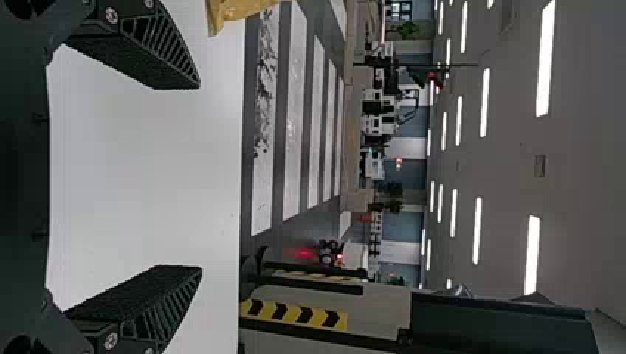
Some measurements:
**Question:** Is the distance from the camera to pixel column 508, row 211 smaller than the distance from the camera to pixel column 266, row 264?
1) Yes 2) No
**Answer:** 2) No

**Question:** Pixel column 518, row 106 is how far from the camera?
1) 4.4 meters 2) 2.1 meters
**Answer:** 1) 4.4 meters

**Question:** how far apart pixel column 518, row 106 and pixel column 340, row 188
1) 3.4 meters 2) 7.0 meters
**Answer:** 1) 3.4 meters

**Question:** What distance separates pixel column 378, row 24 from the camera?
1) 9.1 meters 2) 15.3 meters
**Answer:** 1) 9.1 meters

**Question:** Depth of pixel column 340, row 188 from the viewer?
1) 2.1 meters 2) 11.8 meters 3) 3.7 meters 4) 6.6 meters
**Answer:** 4) 6.6 meters

